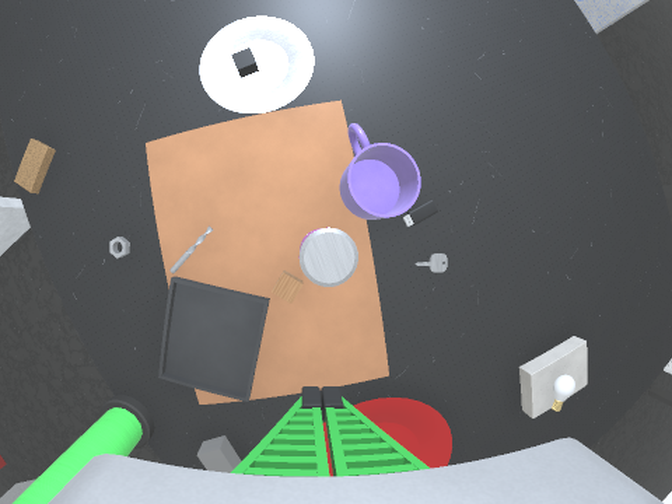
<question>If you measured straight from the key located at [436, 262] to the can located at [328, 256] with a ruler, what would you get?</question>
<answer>205 millimetres</answer>
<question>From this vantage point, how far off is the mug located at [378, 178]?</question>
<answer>432 millimetres</answer>
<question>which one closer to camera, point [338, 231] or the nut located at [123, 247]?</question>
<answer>point [338, 231]</answer>
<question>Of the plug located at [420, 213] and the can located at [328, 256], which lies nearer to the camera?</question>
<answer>the can</answer>
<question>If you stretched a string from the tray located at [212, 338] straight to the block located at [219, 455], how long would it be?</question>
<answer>173 millimetres</answer>
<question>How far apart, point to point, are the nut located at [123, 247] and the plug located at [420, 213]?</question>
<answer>396 millimetres</answer>
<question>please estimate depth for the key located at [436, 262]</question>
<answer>448 millimetres</answer>
